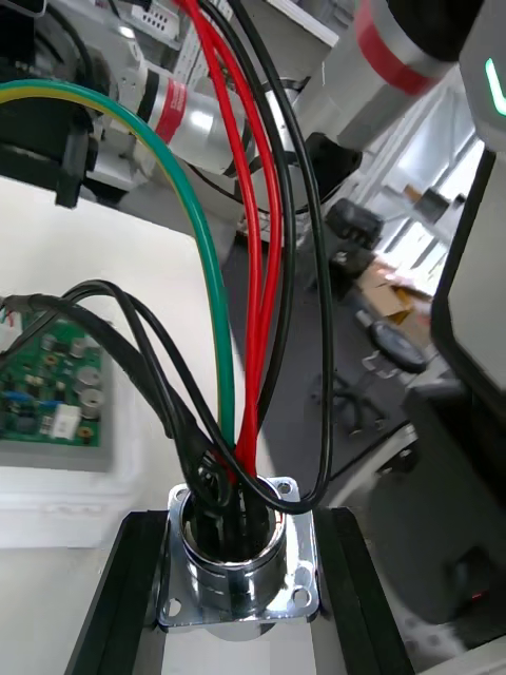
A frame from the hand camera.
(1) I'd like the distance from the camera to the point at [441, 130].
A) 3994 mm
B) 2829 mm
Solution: B)
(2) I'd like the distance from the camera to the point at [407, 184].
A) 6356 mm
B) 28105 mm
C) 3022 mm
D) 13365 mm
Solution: C)
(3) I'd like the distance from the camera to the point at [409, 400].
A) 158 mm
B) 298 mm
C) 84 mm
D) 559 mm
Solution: B)
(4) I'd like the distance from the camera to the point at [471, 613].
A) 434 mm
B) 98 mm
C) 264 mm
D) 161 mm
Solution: C)
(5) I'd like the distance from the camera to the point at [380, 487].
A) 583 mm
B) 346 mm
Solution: B)
